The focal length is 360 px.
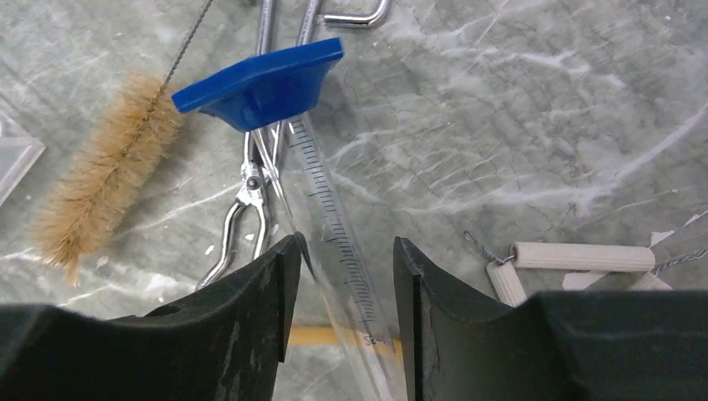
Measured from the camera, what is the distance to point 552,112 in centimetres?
14.5

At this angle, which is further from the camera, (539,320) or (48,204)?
(48,204)

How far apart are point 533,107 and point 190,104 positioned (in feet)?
0.416

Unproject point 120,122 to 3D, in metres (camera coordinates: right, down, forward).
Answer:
(-0.102, -0.032, 0.153)

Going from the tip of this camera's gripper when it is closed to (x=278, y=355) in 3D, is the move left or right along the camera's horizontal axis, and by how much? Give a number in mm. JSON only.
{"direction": "left", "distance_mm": 21}

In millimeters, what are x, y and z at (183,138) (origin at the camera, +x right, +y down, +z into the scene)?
(-76, -26, 154)

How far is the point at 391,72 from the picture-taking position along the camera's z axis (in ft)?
0.477

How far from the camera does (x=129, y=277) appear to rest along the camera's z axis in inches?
6.57

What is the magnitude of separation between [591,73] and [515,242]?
7.4cm

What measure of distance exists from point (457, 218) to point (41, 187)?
18.6 centimetres

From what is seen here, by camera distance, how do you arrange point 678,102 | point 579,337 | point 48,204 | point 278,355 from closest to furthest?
point 579,337 < point 278,355 < point 678,102 < point 48,204

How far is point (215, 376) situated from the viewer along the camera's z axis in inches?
2.63

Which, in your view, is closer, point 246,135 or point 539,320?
point 539,320

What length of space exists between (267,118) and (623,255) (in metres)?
0.149

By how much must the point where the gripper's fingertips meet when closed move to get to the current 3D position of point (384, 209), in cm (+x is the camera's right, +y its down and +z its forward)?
(1.6, -1.4, 0.6)

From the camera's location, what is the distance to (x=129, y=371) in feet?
0.155

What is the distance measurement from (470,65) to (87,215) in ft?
0.565

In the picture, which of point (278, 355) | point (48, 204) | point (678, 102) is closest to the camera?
point (278, 355)

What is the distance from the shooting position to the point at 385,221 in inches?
6.14

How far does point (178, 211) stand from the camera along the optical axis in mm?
160

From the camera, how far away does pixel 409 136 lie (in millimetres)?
149

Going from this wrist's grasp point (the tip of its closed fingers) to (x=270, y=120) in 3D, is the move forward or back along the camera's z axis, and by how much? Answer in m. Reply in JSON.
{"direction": "back", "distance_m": 0.031}

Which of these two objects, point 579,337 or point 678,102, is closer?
point 579,337

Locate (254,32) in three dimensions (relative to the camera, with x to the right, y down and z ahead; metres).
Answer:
(-0.043, -0.067, 0.146)

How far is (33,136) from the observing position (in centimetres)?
15.7

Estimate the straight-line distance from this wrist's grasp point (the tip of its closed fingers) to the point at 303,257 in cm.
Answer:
2.3

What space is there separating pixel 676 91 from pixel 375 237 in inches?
5.24
